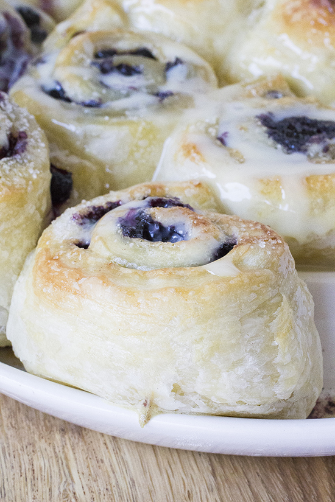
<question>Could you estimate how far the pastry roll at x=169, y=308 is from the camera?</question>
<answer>17.1 cm</answer>
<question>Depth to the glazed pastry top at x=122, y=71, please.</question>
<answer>25.0 cm</answer>
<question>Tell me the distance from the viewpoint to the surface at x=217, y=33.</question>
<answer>27.4 cm</answer>
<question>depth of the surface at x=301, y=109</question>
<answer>23.4 cm</answer>
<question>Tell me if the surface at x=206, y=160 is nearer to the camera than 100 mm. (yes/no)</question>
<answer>No</answer>
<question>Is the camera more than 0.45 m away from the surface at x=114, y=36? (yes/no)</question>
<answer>No</answer>
